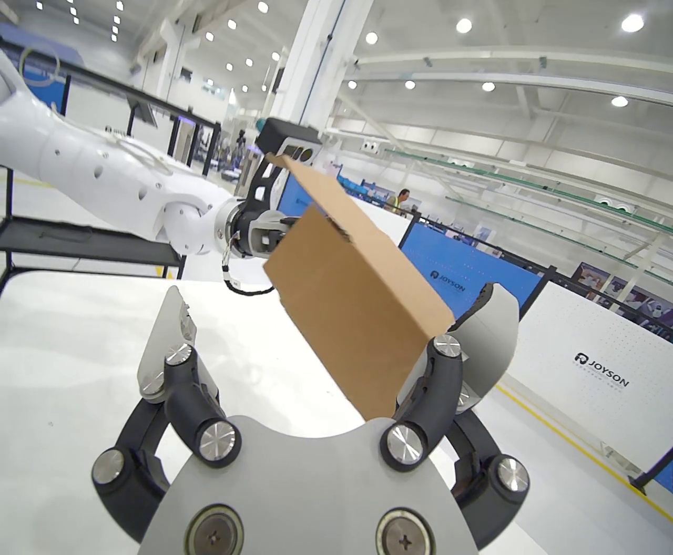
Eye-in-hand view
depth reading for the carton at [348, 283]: 16.8 centimeters
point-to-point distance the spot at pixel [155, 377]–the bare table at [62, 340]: 41.3 centimeters
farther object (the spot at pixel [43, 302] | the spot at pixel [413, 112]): the spot at pixel [413, 112]
